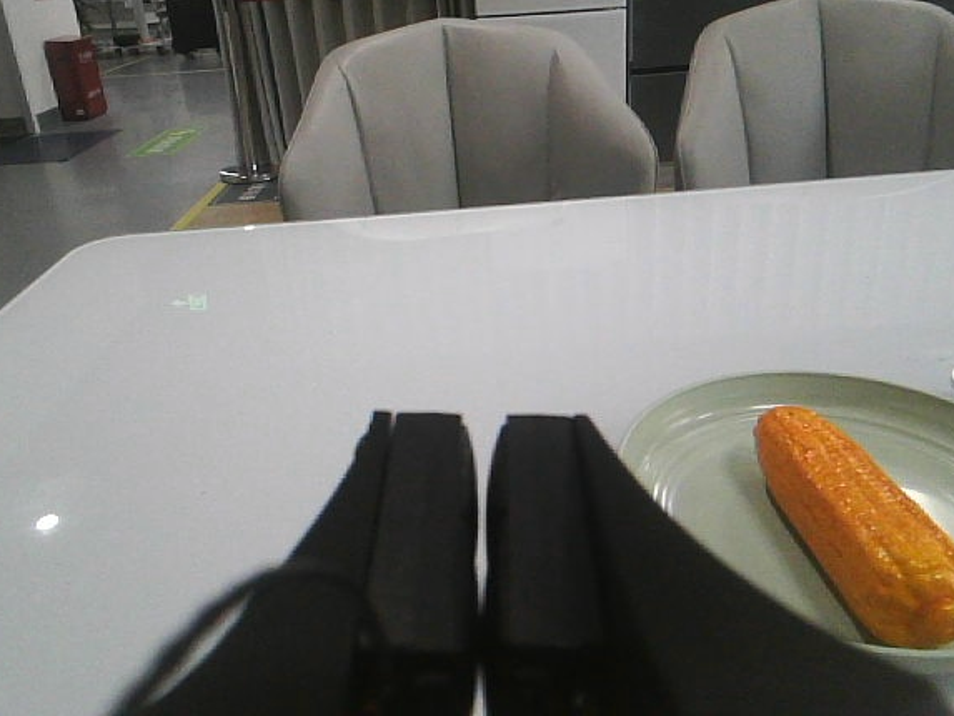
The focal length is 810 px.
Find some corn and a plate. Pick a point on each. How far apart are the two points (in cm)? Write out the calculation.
Corn: pixel (899, 573), depth ≈ 29.9 cm
Plate: pixel (688, 448), depth ≈ 41.7 cm
Difference in the image plane ≈ 5.1 cm
Depth difference = 41.7 - 29.9 = 11.8 cm
Total distance = √(difference in the image plane² + depth difference²) = √(5.1² + 11.8²) = 12.9 cm
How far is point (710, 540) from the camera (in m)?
0.36
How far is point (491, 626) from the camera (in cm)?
7.7
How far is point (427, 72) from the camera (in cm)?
113.9
